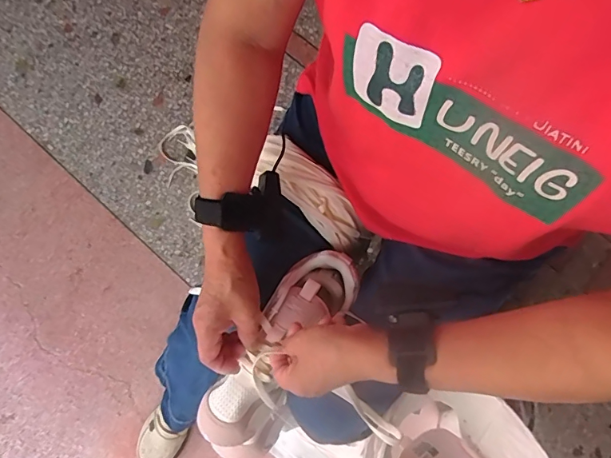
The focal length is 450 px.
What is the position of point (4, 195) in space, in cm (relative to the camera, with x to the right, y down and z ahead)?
(-70.0, -7.7, 103.8)

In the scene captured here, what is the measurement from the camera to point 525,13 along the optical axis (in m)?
0.219

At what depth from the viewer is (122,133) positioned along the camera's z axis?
1.062m

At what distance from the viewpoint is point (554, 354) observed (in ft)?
0.991

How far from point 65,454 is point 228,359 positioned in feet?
2.287

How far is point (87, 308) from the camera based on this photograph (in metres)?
0.960

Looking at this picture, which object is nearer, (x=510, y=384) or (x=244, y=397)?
(x=510, y=384)

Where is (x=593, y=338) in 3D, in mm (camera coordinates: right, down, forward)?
(189, 72, 295)

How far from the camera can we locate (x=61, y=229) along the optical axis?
3.316 ft

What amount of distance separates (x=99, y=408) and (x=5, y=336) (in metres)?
0.274

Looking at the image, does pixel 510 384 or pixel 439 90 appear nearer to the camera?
pixel 439 90

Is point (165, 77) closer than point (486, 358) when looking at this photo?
No

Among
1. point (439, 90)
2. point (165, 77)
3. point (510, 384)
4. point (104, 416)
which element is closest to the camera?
point (439, 90)

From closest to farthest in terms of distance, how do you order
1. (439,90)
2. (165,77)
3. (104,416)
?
(439,90) < (104,416) < (165,77)

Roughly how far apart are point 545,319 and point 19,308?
1.049m

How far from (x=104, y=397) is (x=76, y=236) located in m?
0.359

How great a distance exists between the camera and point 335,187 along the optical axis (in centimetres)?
51.2

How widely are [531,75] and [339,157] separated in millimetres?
259

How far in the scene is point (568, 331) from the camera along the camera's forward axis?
30.8 centimetres

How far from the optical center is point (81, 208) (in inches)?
40.07

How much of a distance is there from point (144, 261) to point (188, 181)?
203 millimetres

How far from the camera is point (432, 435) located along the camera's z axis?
0.515 m

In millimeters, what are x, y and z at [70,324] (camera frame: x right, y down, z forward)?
(-505, 206, 953)
